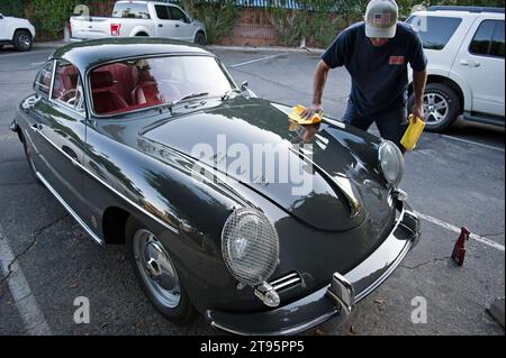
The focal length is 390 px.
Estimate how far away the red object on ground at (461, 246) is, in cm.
291.4
